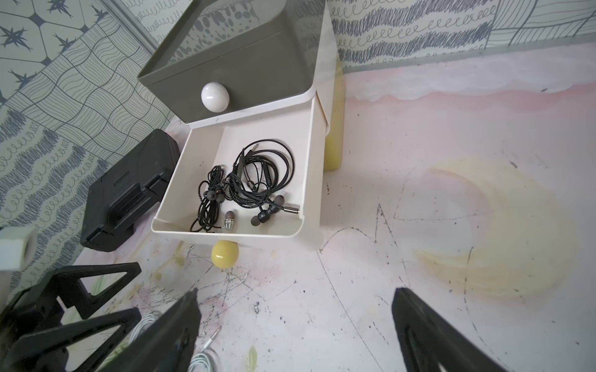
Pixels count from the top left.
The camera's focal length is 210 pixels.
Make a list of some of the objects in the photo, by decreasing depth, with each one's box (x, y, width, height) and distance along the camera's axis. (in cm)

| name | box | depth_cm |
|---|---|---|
| black plastic case | [80, 129, 100, 123] | 44.2 |
| white drawer | [152, 95, 174, 154] | 29.5 |
| black wired earphones | [189, 166, 37, 66] | 27.9 |
| white cable | [187, 326, 34, 46] | 27.4 |
| black wired earphones | [224, 139, 75, 87] | 26.3 |

